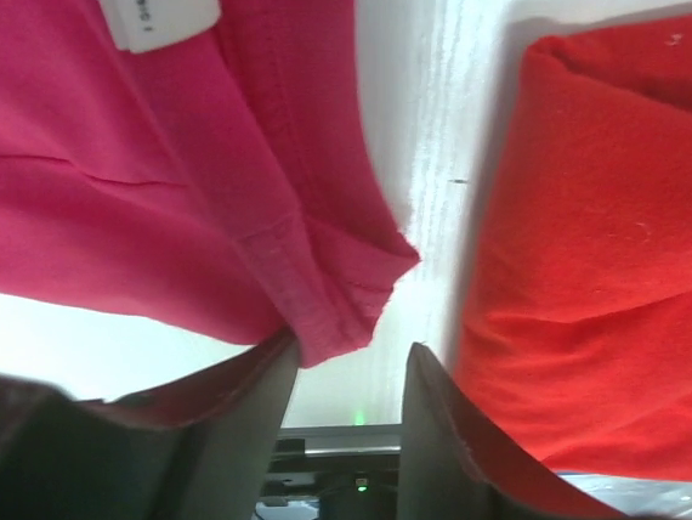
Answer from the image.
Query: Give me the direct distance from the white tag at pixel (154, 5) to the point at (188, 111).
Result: 2.0cm
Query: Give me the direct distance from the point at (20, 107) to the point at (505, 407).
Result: 16.9cm
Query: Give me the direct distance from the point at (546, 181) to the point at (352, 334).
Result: 7.3cm
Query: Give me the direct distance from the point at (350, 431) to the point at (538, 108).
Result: 22.4cm
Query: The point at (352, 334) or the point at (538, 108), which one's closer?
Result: The point at (538, 108)
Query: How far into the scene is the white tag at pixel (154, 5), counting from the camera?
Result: 7.8cm
